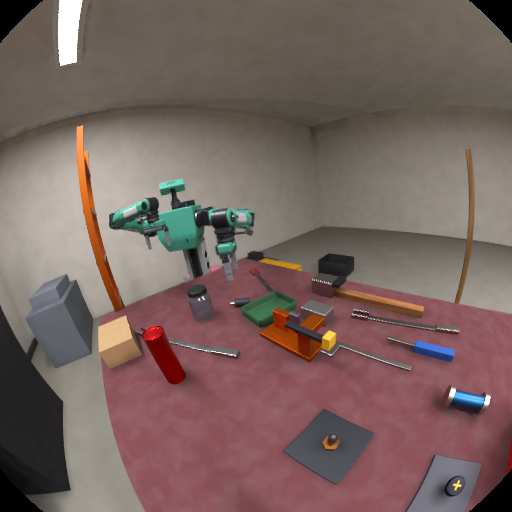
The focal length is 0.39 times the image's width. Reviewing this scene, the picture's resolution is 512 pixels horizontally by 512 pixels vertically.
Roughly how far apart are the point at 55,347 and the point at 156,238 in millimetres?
2268

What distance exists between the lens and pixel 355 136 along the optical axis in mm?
4397

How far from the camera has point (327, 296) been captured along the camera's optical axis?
30.53 inches

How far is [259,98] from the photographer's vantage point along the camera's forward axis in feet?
10.162

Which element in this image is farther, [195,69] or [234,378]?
[195,69]

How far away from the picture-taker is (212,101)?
9.598ft

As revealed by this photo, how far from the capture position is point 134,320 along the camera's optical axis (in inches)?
31.35

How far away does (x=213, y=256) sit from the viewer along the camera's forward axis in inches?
148.87

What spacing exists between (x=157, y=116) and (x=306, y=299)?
3.677 m

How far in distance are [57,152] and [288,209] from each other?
510.5 cm

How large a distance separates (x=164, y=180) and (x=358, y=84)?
12.957ft

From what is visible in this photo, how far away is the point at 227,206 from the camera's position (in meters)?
3.838

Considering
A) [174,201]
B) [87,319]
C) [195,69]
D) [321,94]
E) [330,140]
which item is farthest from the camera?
[330,140]

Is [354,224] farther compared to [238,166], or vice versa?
[354,224]

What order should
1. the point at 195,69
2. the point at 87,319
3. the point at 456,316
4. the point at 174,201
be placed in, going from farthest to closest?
the point at 87,319, the point at 195,69, the point at 174,201, the point at 456,316

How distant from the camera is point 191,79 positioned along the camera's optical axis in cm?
203.6

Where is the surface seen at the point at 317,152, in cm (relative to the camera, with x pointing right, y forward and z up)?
(191.3, 547.5, 321.9)

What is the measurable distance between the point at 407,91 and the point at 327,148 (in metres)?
3.110

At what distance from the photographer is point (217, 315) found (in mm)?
783

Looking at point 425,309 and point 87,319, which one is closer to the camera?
point 425,309

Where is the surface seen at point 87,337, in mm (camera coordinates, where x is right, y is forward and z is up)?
(-2074, 1709, -1003)

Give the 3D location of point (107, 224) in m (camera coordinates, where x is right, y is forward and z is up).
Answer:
(-2.244, 2.431, 0.476)

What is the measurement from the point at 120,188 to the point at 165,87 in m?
1.717
